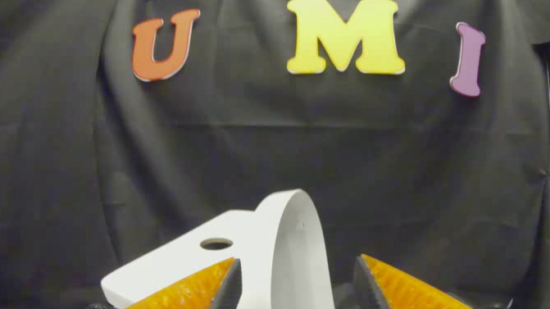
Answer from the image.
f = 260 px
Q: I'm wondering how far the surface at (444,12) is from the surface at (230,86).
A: Approximately 33.9 inches.
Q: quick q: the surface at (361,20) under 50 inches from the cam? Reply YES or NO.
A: YES.
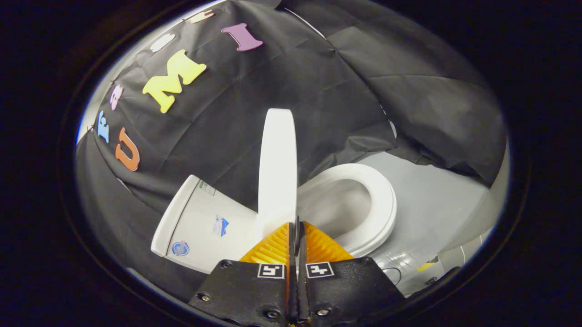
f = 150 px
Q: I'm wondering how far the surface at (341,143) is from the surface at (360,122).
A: Approximately 9.6 inches.
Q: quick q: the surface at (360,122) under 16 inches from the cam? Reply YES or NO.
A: NO.
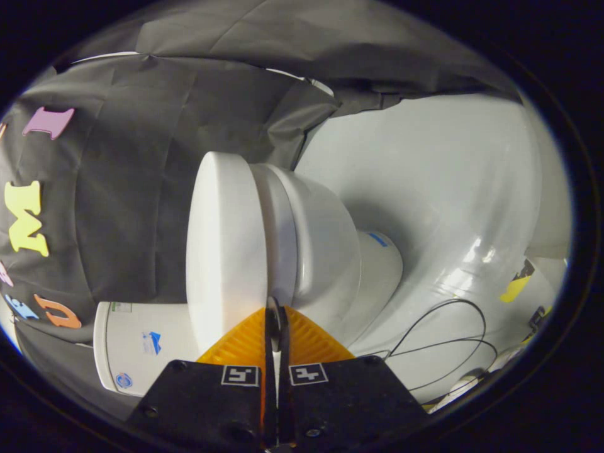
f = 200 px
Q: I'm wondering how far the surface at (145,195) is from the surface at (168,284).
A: Approximately 21.8 inches.
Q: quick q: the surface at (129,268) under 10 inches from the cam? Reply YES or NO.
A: NO.
